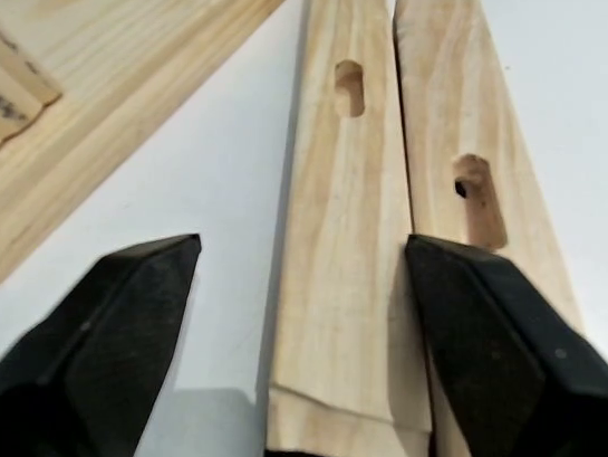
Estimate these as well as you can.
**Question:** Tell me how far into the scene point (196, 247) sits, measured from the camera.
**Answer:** Point (196, 247) has a depth from the camera of 9.4 centimetres.

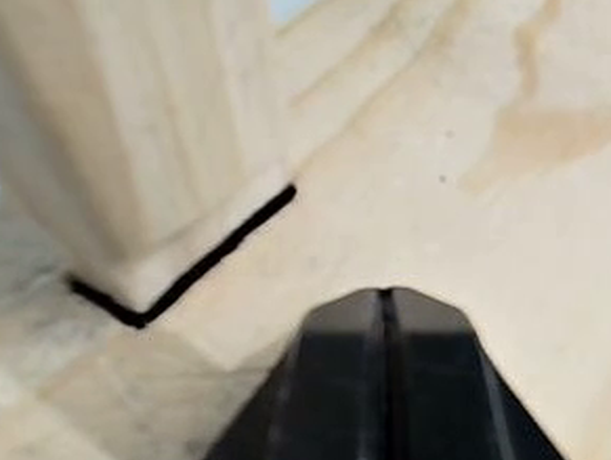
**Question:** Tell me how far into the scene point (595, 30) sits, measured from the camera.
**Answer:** Point (595, 30) has a depth from the camera of 15.7 centimetres.

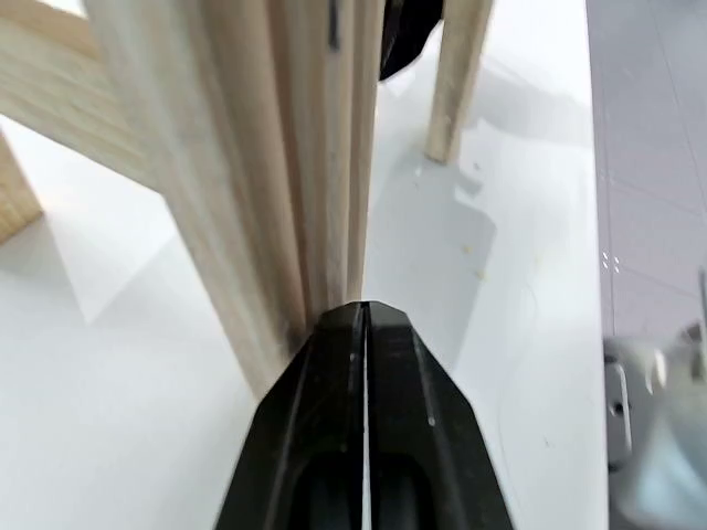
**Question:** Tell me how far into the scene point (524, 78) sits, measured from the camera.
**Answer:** Point (524, 78) has a depth from the camera of 30.4 centimetres.

